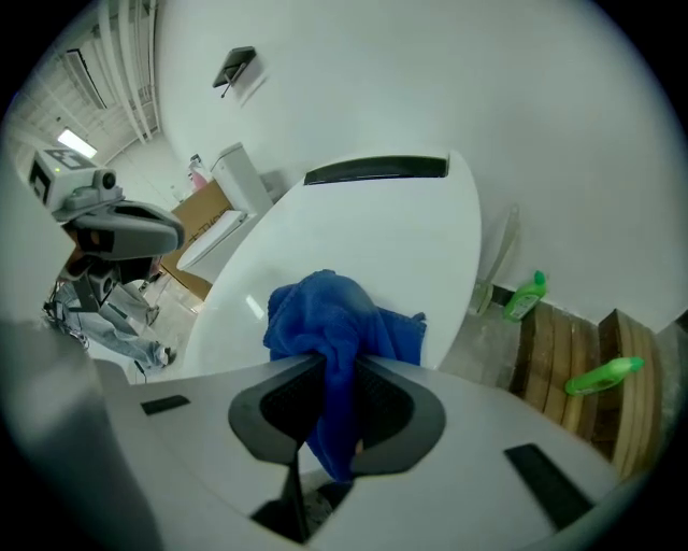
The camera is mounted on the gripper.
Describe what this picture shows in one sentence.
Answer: A gripper holds a bunched-up cloth against a smooth white rounded surface, with green bottles on the right and a toilet, a cardboard box and robot equipment on the left.
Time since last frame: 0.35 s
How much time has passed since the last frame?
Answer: 0.35 s has passed since the last frame.
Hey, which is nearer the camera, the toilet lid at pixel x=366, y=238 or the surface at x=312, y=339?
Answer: surface at x=312, y=339
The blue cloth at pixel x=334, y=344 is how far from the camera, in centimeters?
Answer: 9.9
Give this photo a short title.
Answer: Gripper wiping with a cloth
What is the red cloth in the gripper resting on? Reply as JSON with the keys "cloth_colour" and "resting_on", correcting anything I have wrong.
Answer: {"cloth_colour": "blue, not red", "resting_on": "a smooth white surface"}
